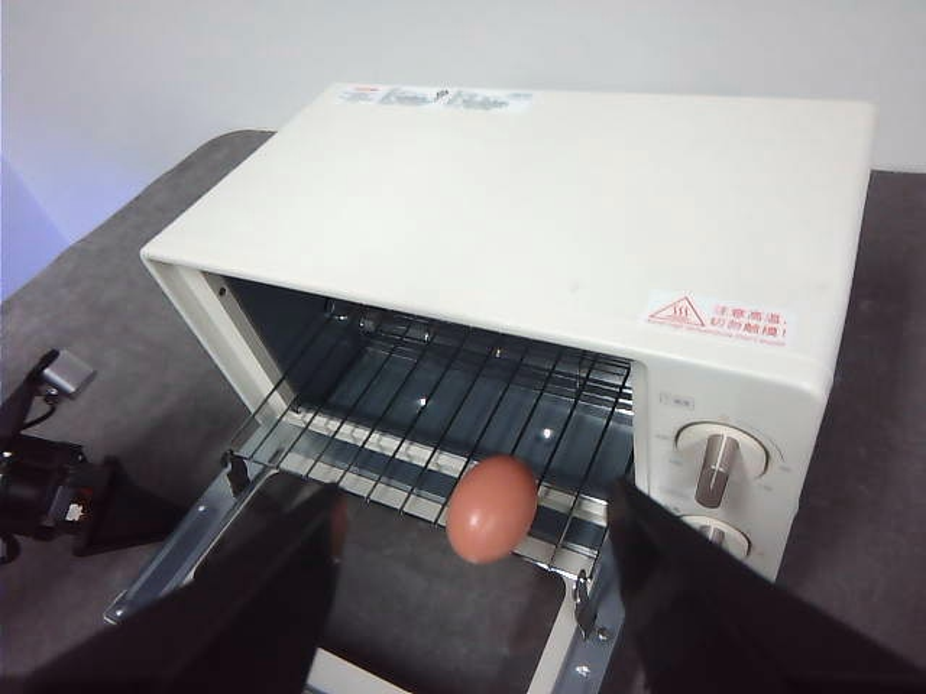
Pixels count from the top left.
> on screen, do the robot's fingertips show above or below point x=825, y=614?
above
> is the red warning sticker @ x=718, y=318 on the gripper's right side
yes
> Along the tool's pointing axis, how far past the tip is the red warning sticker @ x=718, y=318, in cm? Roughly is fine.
14
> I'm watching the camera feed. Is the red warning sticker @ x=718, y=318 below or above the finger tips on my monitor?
above
